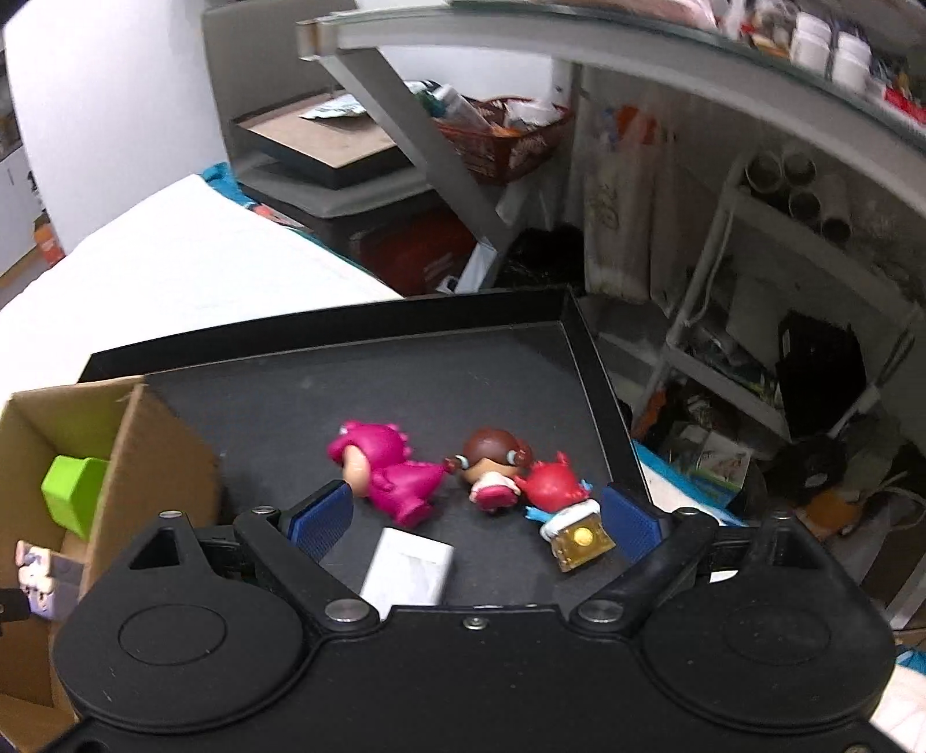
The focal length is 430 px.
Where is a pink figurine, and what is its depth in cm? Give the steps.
Pixel: (374, 453)
Edge pixels: (362, 496), (407, 446)
Size in pixels = √((407 - 362)² + (496 - 446)²) = 67 px
Physical size ≈ 3.6 cm
Depth = focal length · physical size / size in pixels = 430 · 3.6 / 67 = 23.1 cm
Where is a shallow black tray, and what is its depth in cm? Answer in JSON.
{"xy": [445, 367], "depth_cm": 28.7}
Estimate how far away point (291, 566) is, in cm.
6.6
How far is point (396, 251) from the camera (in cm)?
65.2
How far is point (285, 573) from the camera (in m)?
0.064
